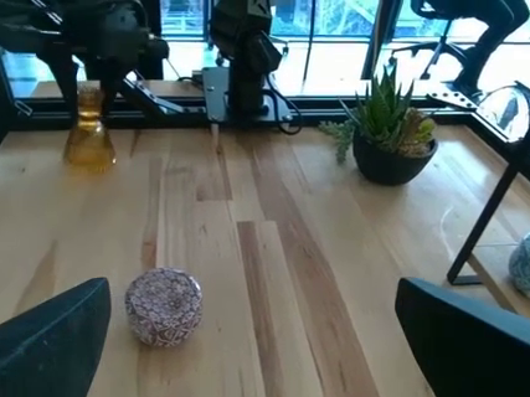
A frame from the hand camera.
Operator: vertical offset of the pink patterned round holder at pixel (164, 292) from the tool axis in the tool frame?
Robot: In the tool frame, the vertical correction needed to align with the pink patterned round holder at pixel (164, 292) is 11.2 centimeters down.
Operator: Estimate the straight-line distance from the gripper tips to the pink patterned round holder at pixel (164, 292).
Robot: Right now, the pink patterned round holder is 23.1 centimeters from the gripper tips.
